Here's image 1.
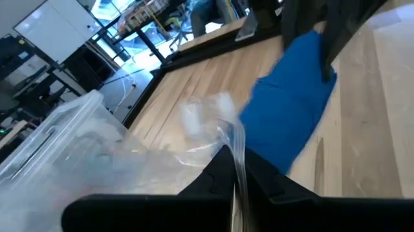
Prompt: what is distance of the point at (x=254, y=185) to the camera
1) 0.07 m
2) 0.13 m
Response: 1

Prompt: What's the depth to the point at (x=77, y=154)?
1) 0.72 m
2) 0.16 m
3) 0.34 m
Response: 3

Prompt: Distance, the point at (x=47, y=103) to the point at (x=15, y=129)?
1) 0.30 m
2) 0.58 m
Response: 2

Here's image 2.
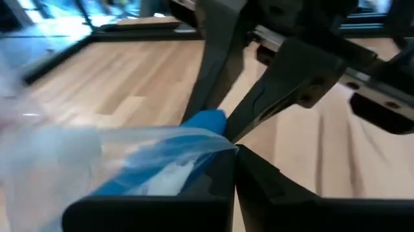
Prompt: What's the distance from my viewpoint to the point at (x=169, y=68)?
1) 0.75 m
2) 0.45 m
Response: 2

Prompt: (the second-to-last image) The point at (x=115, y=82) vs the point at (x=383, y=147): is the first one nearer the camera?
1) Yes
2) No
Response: 2

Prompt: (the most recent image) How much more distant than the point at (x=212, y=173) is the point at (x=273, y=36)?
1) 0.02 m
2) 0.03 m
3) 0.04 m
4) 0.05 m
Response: 4

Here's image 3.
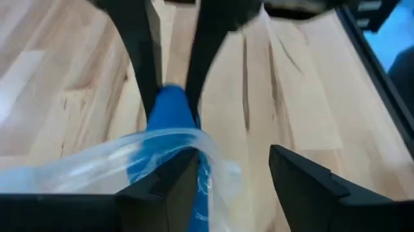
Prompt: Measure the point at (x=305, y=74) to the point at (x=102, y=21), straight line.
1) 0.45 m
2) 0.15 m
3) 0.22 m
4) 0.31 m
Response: 4

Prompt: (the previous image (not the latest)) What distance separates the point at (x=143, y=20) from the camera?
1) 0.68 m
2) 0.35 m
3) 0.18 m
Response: 1

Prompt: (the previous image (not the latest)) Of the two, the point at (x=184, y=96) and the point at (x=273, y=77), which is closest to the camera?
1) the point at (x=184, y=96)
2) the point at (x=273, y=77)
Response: 2

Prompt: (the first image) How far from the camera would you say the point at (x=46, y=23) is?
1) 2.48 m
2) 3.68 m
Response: 2

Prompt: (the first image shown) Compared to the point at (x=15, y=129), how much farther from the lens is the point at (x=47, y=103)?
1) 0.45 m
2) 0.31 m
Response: 1

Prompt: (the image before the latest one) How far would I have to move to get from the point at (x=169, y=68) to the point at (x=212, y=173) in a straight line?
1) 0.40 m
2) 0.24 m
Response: 1

